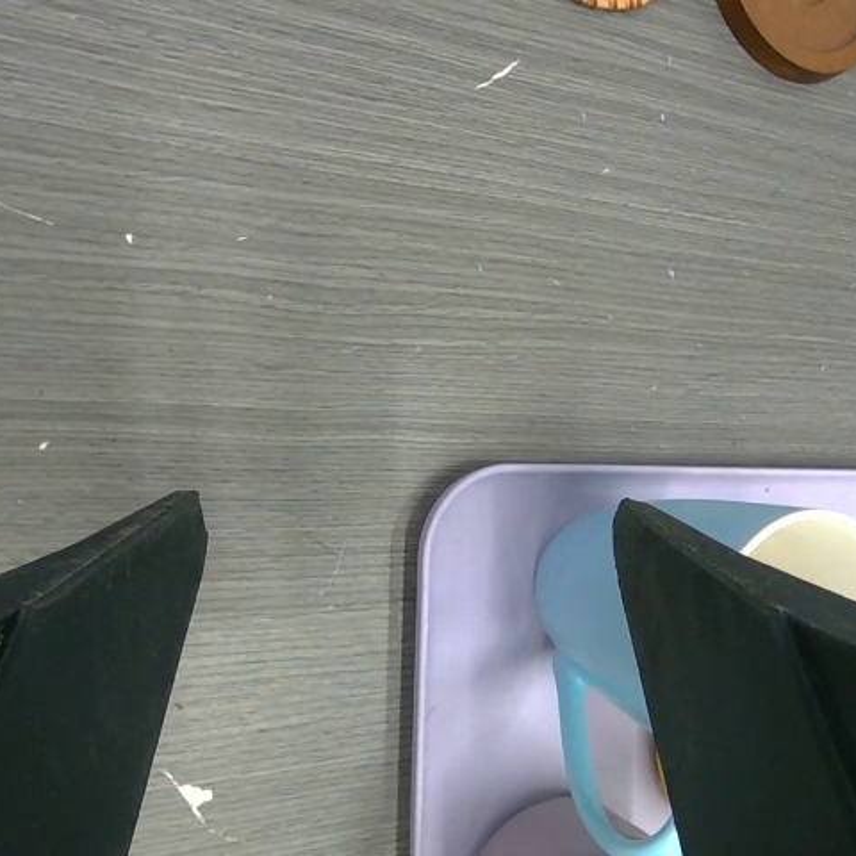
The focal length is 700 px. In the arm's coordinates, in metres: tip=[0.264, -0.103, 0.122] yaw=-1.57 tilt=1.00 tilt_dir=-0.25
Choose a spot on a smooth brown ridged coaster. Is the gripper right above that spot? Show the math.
Smooth brown ridged coaster: pixel (803, 40)
Where the gripper would land: (296, 498)
Error right in the image ≈ 0.234 m
Error up in the image ≈ 0.220 m
Image right, in the arm's axes = (cos(yaw), sin(yaw)) = (cos(-1.57), sin(-1.57)) = (0.001, -1.000)
Image up, in the arm's axes = (-sin(yaw), cos(yaw)) = (1.000, 0.001)
Move = error right * image right + error up * image up = 0.234 * (0.001, -1.000) + 0.220 * (1.000, 0.001) = (0.220, -0.234) m
New position = tip + move = (0.264, -0.103) + (0.220, -0.234) = (0.484, -0.337) m
Length of the move = sqrt(0.220^2 + (-0.234)^2) = 0.321 m
Lined up (within 0.02 m)? 0.321 >= 0.02, so no
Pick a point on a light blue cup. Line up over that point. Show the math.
Light blue cup: pixel (578, 584)
Where the gripper would land: (296, 498)
Error right in the image ≈ 0.093 m
Error up in the image ≈ -0.029 m
Image right, in the arm's axes = (cos(yaw), sin(yaw)) = (cos(-1.57), sin(-1.57)) = (0.001, -1.000)
Image up, in the arm's axes = (-sin(yaw), cos(yaw)) = (1.000, 0.001)
Move = error right * image right + error up * image up = 0.093 * (0.001, -1.000) + (-0.029) * (1.000, 0.001) = (-0.029, -0.093) m
New position = tip + move = (0.264, -0.103) + (-0.029, -0.093) = (0.235, -0.196) m
Length of the move = sqrt((-0.029)^2 + (-0.093)^2) = 0.097 m
Already lined up (within 0.02 m)? 0.097 >= 0.02, so no
